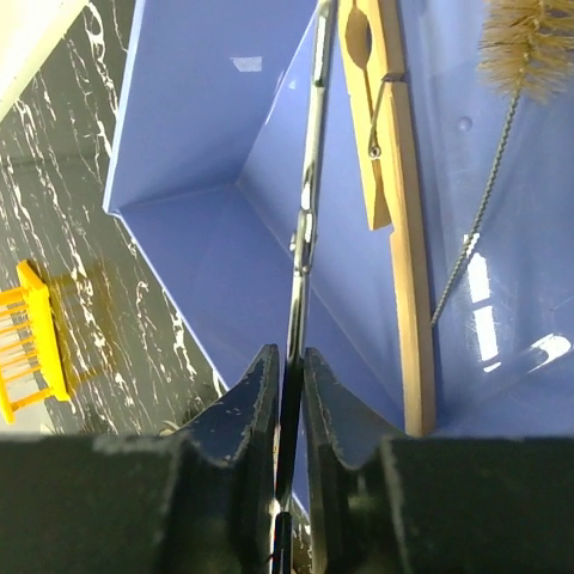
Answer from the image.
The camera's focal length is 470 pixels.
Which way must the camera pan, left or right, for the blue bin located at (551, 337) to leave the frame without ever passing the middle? Left
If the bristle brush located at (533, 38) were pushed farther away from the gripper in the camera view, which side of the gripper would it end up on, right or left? Right
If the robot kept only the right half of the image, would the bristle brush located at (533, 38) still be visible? Yes
